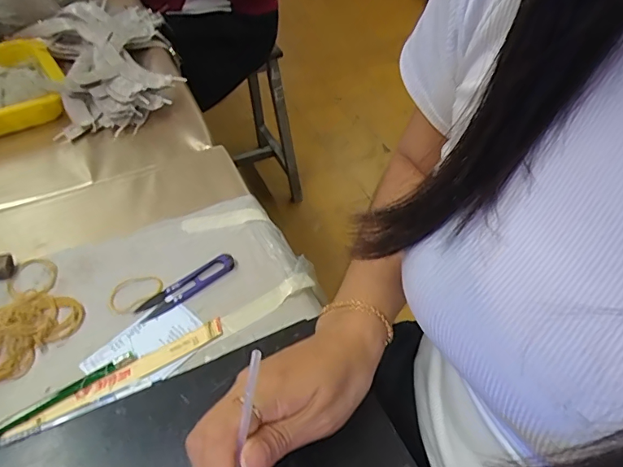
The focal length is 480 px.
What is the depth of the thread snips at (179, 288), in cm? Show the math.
Opposite edges: (140, 322), (235, 262)
Physical span: about 10.8 cm
Apparent span = sqrt((235 - 140)^2 + (322 - 262)^2) = 112 px
Depth = focal length * physical span / apparent span = 480 * 10.8 / 112 = 46.3 cm
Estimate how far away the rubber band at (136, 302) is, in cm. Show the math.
Opposite edges: (110, 308), (156, 276)
Physical span: about 5.4 cm
Apparent span = sqrt((156 - 110)^2 + (308 - 276)^2) = 56 px
Depth = focal length * physical span / apparent span = 480 * 5.4 / 56 = 46.3 cm
